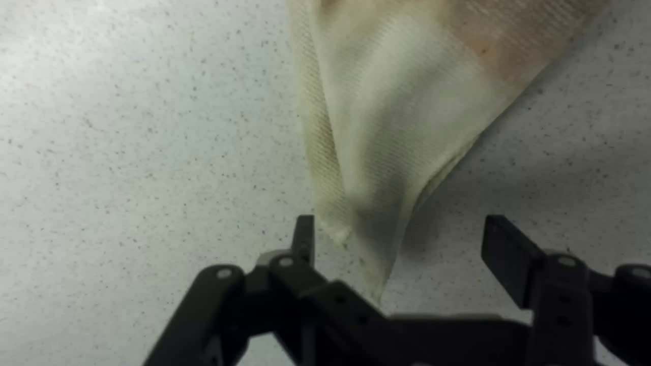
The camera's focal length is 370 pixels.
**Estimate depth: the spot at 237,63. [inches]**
About 7.4 in

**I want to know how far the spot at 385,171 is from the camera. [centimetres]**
About 17.4 cm

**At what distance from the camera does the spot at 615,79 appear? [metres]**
About 0.180 m

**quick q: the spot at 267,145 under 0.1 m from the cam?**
No

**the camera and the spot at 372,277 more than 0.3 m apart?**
No

